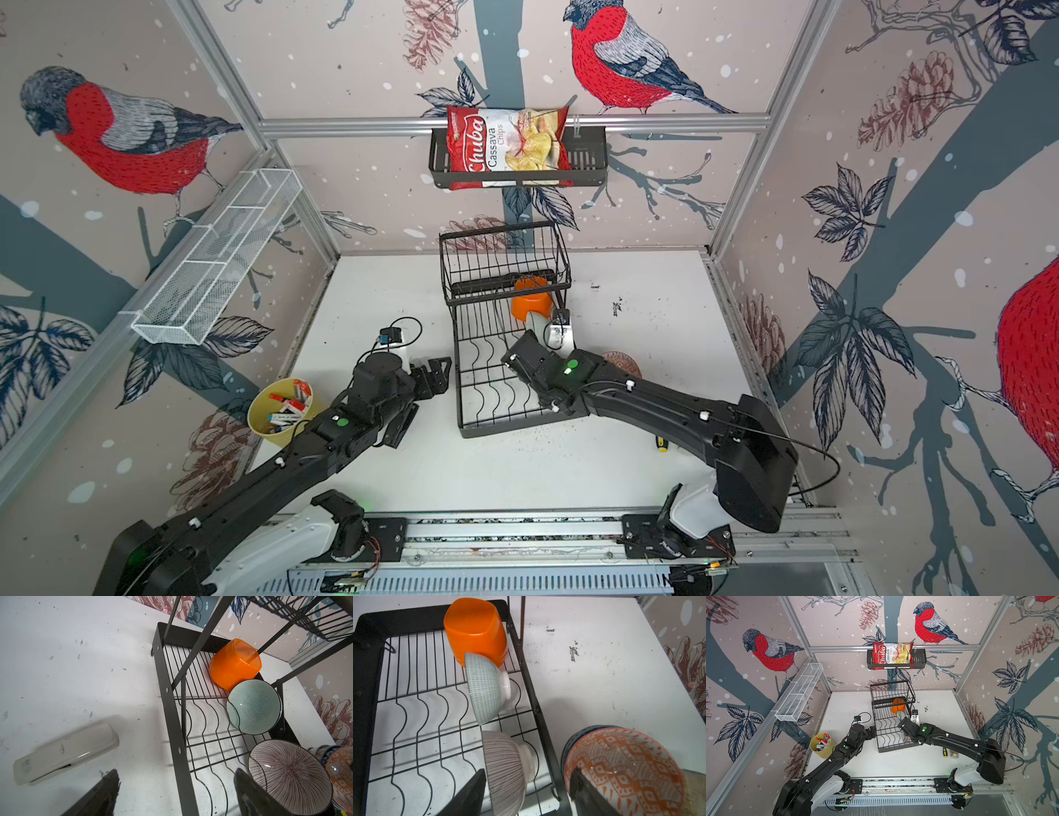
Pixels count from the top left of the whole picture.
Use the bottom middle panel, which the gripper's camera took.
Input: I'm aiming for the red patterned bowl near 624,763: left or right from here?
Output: Right.
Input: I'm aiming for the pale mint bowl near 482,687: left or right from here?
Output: Left.
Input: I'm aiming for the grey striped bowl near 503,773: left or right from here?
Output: Left.
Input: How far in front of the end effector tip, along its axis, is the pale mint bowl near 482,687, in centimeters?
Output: 9.5 centimeters.
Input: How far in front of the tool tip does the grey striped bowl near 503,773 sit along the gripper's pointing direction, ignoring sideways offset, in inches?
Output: 0.9 inches.
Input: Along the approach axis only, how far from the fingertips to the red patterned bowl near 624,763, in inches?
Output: 2.4 inches.
